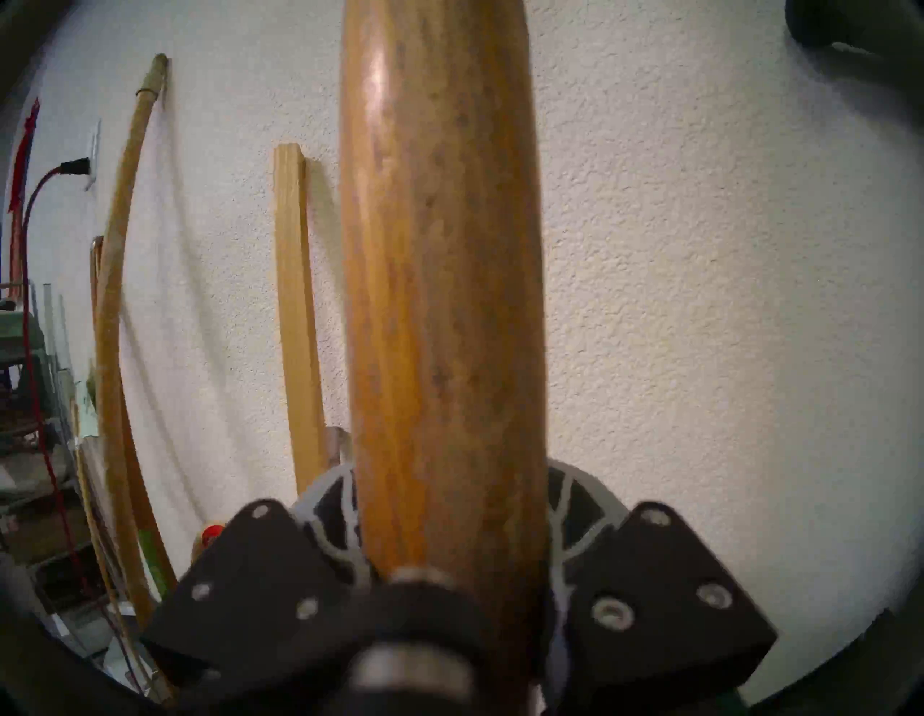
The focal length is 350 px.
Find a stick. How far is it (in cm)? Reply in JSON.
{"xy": [437, 130], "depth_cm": 5.8}
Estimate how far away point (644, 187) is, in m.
0.182
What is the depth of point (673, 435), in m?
0.198
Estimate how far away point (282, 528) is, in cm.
7.1
